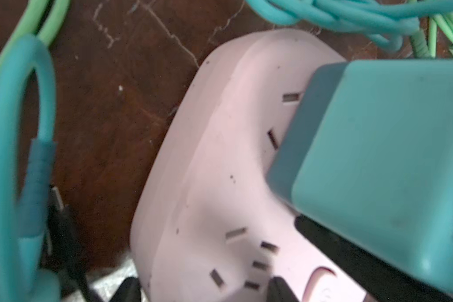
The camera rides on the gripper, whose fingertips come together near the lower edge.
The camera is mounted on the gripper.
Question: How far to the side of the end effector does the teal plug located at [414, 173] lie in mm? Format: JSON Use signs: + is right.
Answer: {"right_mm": 39}

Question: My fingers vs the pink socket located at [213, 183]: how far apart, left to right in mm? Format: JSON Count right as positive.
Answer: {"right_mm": 4}

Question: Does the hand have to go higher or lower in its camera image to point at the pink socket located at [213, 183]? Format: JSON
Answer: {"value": "up"}

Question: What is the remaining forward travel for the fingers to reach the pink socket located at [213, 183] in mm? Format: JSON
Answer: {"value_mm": 7}

